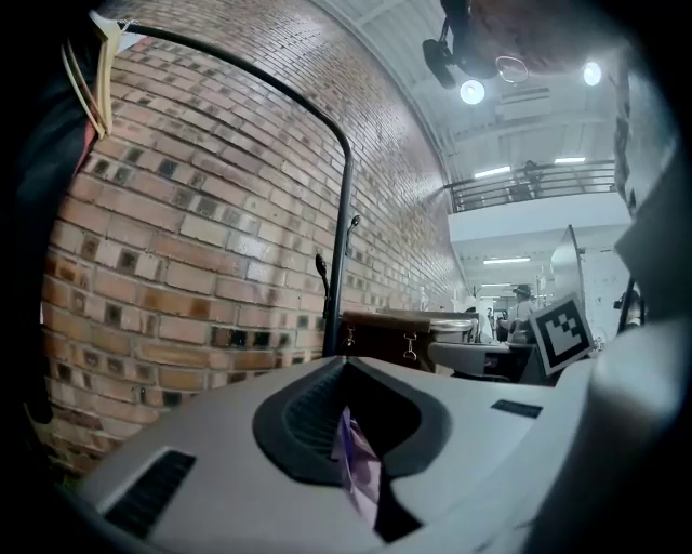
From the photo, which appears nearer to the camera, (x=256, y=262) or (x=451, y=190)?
(x=256, y=262)

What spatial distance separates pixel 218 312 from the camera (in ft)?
1.116

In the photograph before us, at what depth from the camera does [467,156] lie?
363.2cm

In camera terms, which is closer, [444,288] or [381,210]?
[381,210]

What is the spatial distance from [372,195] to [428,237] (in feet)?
3.633

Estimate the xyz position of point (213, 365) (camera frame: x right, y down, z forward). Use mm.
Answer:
(-335, 222, 312)

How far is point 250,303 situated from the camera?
15.77 inches

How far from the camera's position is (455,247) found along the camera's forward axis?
3.135 metres

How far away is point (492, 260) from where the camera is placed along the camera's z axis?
12.387 feet

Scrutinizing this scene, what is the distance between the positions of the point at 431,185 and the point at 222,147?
107.17 inches

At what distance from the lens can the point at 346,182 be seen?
369mm

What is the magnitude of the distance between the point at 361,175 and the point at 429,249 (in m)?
1.225

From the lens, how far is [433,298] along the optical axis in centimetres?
168.1

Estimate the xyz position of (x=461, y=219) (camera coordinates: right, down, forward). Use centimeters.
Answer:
(238.6, -120.8, 292.1)

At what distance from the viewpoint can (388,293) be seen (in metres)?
0.935

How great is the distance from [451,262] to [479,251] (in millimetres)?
1316

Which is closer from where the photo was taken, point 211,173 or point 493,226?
point 211,173
